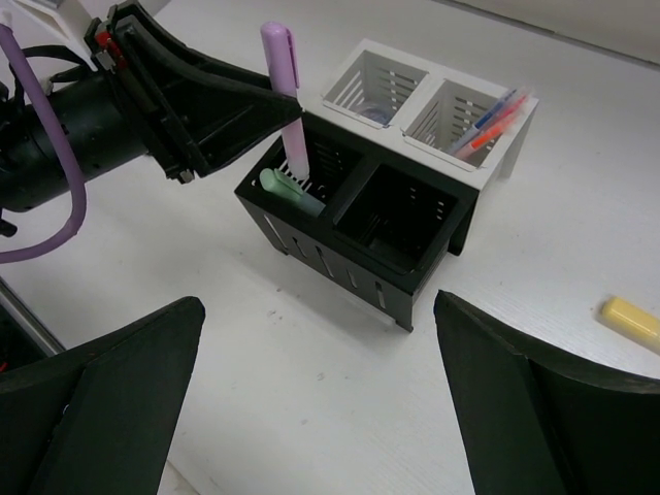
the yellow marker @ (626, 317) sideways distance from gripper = 11.0 inches right.
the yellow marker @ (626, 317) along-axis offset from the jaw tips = 4.3 inches.
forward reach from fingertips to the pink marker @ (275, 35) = 7.6 inches.
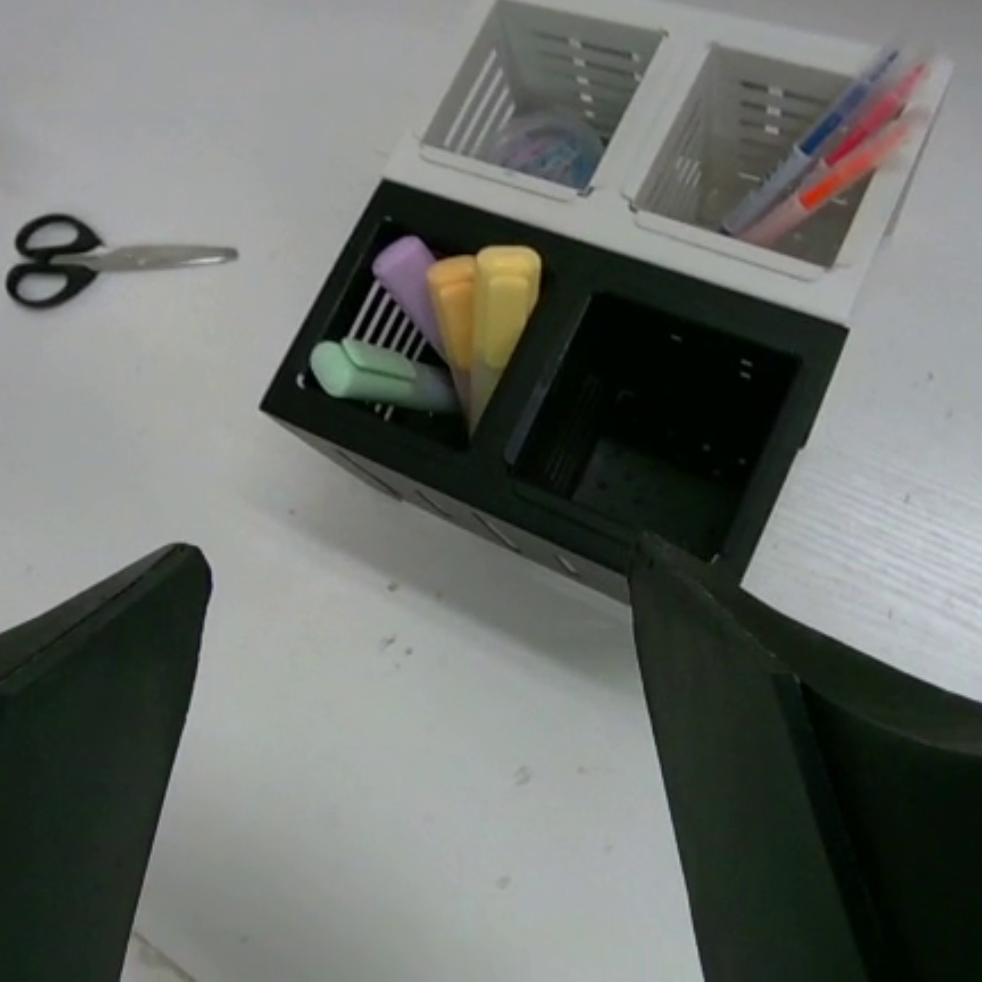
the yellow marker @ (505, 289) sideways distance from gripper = 1.1 inches right.
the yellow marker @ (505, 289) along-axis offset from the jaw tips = 6.5 inches.
